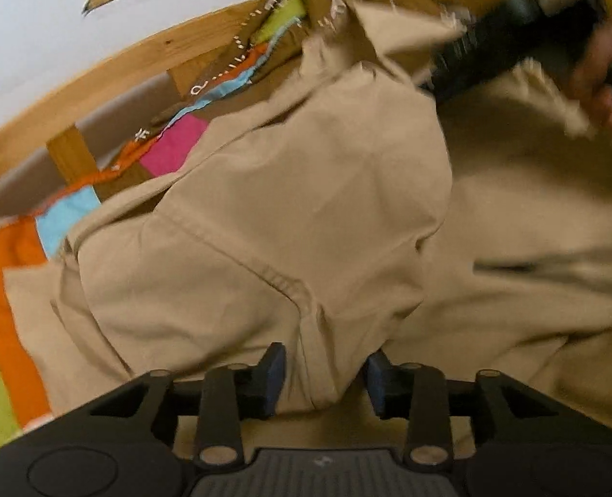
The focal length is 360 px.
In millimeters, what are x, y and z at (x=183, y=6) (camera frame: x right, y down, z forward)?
(-194, -376, 440)

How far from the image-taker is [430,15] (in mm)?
348

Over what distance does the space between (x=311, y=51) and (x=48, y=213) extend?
1.121ft

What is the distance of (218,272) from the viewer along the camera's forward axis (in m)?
0.155

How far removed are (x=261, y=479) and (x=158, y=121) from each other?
17.99 inches

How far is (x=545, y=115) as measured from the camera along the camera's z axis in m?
0.241

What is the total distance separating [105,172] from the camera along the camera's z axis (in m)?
0.371

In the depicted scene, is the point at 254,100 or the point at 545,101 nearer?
the point at 545,101

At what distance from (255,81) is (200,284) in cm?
32.4

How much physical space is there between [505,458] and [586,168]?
0.842 feet

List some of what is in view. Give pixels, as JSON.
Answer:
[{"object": "beige garment", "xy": [301, 219]}]

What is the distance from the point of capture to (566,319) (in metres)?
0.147

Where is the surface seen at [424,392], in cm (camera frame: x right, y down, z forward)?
(2.9, 3.6, 8.1)

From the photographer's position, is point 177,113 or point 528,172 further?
point 177,113

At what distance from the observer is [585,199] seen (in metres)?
0.196

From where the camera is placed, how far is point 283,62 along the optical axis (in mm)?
391

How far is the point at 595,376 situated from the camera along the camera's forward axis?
121 millimetres

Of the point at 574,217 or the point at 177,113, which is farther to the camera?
the point at 177,113
